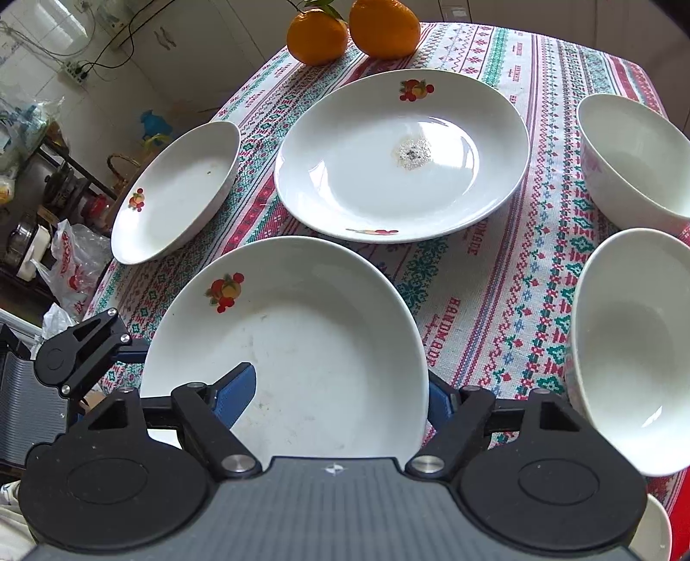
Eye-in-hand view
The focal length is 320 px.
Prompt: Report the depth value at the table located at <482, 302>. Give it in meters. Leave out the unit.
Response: 0.164

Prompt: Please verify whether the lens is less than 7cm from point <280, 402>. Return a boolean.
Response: False

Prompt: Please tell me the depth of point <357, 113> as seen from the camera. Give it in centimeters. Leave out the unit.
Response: 24.6

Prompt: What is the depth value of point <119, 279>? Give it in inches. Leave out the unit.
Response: 12.0

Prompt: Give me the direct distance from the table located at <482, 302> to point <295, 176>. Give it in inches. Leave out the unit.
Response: 6.1

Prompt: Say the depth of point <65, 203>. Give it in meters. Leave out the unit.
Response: 1.048

